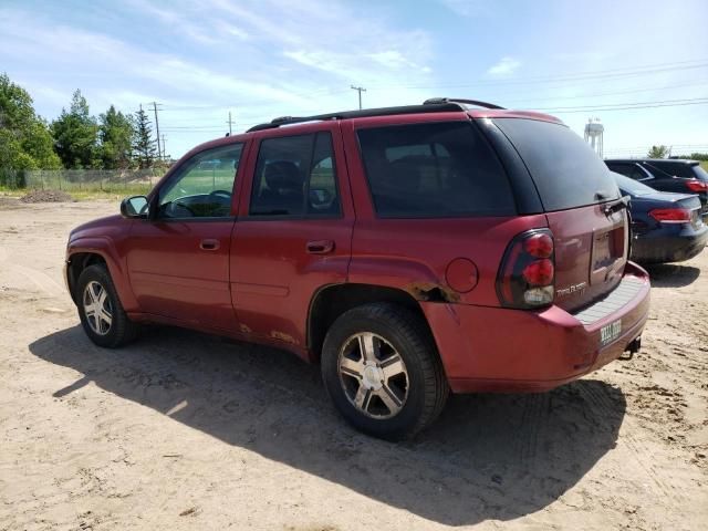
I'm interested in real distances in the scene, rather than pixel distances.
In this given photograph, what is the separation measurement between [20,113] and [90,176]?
1942cm

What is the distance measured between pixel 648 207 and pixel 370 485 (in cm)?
630

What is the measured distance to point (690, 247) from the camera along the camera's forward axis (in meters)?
7.38

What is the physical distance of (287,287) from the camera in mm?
3707

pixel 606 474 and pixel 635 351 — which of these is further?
pixel 635 351

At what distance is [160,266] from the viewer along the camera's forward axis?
4594 millimetres

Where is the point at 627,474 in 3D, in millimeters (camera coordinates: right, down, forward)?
(1450, 1104, 2986)

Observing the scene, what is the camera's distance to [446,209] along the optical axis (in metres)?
3.08

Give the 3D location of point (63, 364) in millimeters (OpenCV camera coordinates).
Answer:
(-2526, 861, 4906)

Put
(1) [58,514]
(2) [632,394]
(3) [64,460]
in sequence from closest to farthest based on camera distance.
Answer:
(1) [58,514] < (3) [64,460] < (2) [632,394]

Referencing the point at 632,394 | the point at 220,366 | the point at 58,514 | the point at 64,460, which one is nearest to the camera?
the point at 58,514

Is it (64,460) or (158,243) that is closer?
(64,460)

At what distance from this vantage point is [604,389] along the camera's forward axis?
13.2 feet

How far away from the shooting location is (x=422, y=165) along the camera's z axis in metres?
3.24

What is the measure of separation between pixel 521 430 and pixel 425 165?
1736 mm

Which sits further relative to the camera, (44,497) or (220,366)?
(220,366)

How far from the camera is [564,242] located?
9.64ft

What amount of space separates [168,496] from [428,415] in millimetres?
1444

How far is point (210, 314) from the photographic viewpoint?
433 cm

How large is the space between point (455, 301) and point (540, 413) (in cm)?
128

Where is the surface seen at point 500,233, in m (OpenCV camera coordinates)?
(0.74, -0.16, 2.83)

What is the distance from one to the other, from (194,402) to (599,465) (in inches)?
106

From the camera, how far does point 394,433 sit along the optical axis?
3309mm
